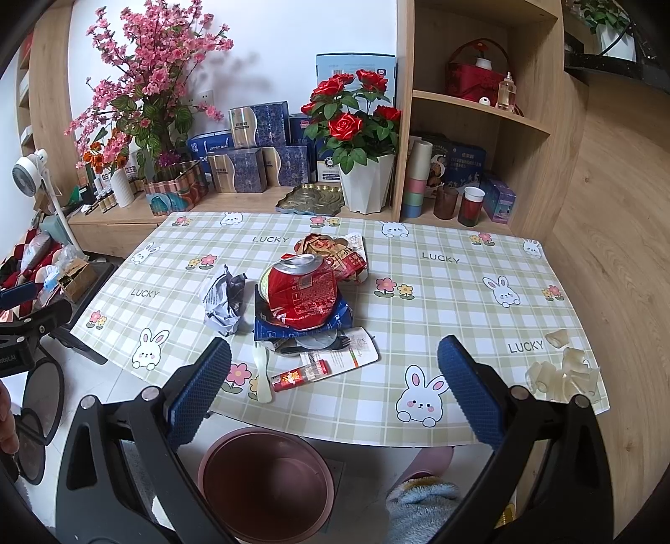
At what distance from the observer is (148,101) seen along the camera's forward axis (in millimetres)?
671

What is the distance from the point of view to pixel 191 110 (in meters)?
0.851

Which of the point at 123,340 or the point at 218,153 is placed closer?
the point at 123,340

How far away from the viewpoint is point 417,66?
2.154ft

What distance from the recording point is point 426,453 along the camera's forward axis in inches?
23.18

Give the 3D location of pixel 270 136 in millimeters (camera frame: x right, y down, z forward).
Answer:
(-229, -463, 803)

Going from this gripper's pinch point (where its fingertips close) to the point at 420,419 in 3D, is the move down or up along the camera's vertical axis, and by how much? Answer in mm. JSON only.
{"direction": "down", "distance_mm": 174}

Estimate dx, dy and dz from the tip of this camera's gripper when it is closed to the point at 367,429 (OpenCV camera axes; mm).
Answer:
(42, 179, 167)

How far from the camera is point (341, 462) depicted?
61.5 cm

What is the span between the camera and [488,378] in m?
0.073

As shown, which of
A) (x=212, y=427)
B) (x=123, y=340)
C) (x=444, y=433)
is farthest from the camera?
(x=212, y=427)

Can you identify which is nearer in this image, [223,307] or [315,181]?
[223,307]

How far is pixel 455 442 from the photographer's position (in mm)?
266

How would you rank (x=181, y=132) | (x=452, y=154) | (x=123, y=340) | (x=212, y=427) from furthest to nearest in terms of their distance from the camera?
(x=181, y=132) > (x=452, y=154) > (x=212, y=427) > (x=123, y=340)

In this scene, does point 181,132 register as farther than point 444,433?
Yes

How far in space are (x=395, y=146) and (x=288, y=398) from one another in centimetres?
64.4

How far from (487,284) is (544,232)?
1.263ft

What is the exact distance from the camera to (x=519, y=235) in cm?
66.4

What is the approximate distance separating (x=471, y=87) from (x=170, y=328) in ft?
3.332

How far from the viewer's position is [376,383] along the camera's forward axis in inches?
13.72

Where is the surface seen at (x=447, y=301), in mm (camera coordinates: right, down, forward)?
(218, 65, 467)

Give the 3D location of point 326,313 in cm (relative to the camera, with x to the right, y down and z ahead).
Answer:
(-1.2, 6.4, 36.0)

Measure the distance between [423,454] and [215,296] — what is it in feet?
2.368

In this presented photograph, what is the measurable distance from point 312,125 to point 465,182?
619 mm

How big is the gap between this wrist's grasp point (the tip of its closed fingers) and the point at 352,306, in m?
0.337

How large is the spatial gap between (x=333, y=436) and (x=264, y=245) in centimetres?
45.4

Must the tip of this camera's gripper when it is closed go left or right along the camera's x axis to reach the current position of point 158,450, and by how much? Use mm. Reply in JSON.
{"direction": "left", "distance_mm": 47}
